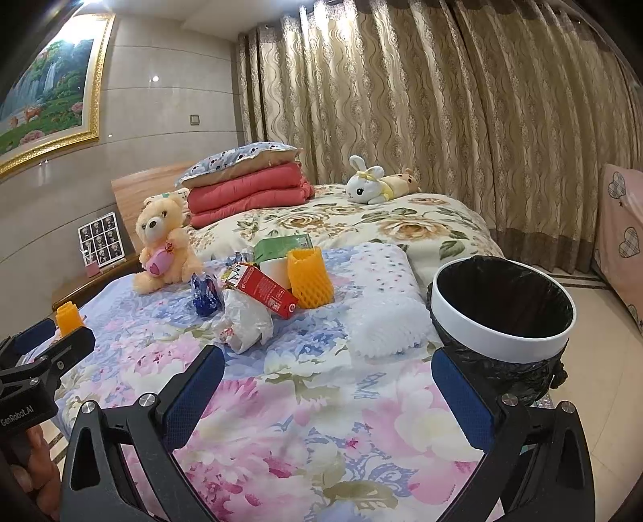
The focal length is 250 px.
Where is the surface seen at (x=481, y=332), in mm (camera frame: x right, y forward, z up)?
(142, 192, -52)

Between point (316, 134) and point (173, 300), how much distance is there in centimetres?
155.0

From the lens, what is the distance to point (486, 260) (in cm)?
32.2

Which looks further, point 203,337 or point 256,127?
point 256,127

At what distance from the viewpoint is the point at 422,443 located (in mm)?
139

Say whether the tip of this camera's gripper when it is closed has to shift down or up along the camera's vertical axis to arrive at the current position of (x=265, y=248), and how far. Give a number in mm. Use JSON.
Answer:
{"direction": "up", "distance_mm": 77}

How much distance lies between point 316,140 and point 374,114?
1.473ft

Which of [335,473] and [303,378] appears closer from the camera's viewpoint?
[335,473]

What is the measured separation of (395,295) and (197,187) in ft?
3.456

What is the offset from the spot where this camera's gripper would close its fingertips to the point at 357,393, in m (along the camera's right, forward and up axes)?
(0.026, 0.066, -0.065)

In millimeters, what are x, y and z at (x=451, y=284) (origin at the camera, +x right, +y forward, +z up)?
(174, 316, -12)

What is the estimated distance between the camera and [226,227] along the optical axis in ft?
2.775

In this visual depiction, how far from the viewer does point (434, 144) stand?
4.340 ft

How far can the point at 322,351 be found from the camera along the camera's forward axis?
0.844 feet

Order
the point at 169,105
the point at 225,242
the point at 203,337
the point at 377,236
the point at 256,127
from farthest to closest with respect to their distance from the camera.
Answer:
the point at 256,127, the point at 169,105, the point at 225,242, the point at 377,236, the point at 203,337

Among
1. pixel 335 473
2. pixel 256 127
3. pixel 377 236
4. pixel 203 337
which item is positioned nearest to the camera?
pixel 335 473

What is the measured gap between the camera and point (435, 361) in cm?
10.1

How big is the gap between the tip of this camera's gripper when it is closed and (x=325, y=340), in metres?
0.147

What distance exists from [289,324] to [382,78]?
5.629ft

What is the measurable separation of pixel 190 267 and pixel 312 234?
1.106 ft

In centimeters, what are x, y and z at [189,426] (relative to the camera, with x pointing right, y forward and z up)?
(-5.1, 6.8, -5.5)

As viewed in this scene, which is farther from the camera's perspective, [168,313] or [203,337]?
[168,313]

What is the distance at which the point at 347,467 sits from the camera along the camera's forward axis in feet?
0.436

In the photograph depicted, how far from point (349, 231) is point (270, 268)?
1.076 ft

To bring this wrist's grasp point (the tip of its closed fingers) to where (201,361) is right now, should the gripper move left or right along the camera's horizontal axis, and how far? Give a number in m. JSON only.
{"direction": "left", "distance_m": 0.053}

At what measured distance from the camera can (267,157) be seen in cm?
95.2

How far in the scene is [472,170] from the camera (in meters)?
1.249
